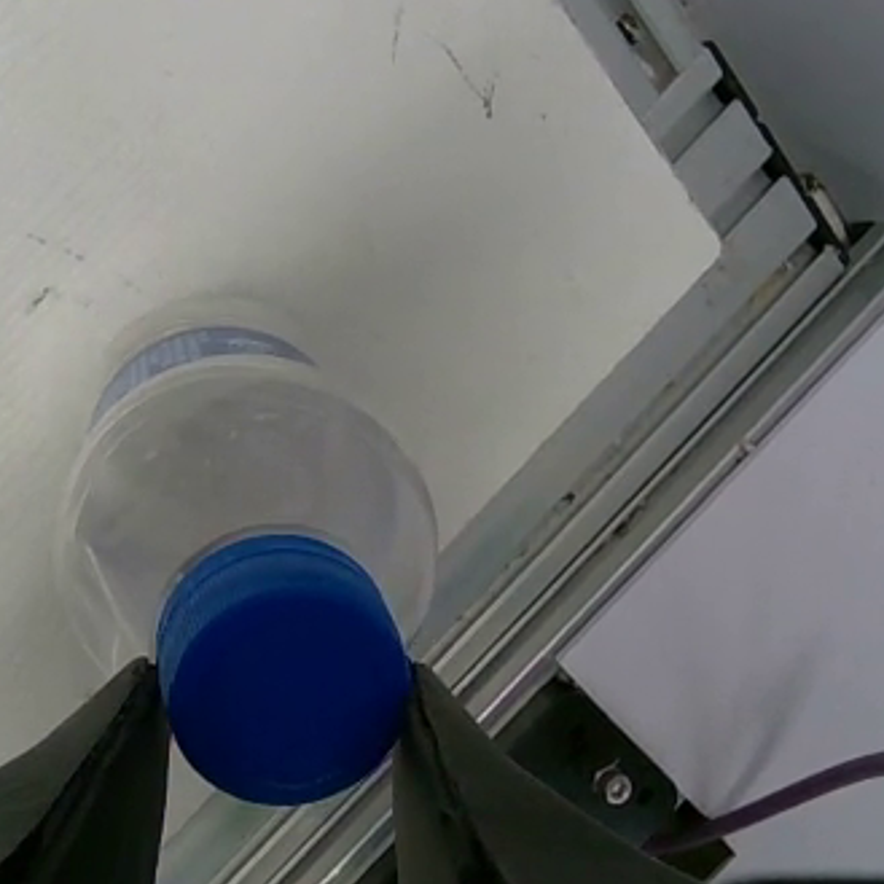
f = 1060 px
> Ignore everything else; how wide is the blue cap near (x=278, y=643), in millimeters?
Around 29 mm
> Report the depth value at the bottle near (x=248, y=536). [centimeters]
Around 14.0 cm
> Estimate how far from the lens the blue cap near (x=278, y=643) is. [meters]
Around 0.129 m
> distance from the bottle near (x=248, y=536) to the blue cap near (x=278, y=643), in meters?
Around 0.018 m
